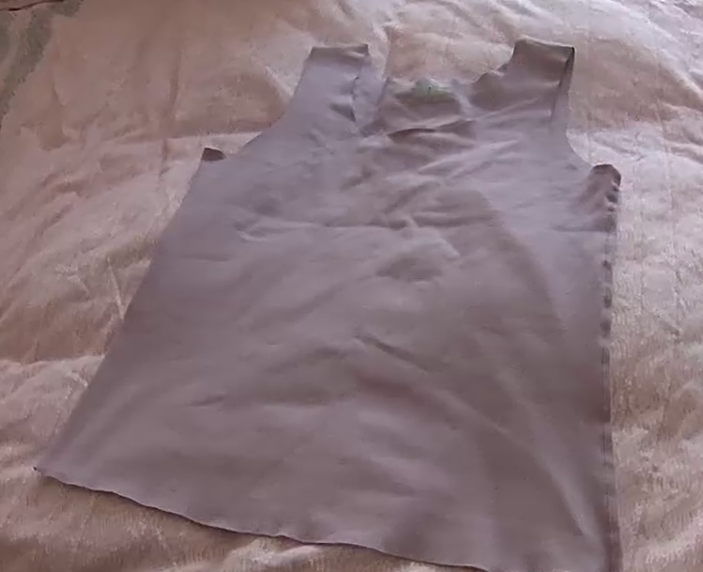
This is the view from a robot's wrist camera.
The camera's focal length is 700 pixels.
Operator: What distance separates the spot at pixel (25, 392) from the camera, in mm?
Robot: ~499mm
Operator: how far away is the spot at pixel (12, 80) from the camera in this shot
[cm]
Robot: ~82.5cm
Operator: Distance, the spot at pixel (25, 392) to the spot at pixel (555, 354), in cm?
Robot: ~39.0cm
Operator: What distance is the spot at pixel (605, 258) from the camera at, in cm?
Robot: ~47.9cm
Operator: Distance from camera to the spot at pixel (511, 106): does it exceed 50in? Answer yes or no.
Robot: No
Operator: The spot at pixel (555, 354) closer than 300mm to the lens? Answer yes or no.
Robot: No
